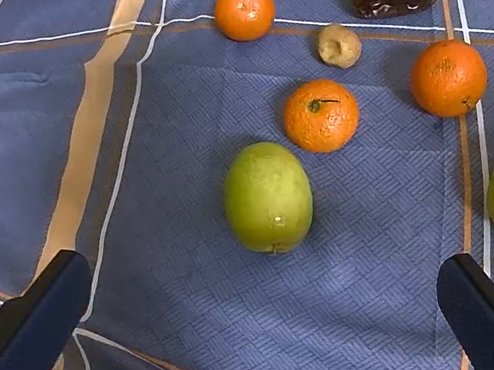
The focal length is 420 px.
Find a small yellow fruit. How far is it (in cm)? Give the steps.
Position in the image: (338, 47)
Edges: (317, 40), (361, 50)
Size in pixels = sqrt((361 - 317)^2 + (50 - 40)^2) = 45 px
Physical size ≈ 2.4 cm
Depth = focal length * physical size / size in pixels = 420 * 2.4 / 45 = 22.4 cm
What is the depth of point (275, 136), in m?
0.216
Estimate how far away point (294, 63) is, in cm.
23.4
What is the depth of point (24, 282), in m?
0.218
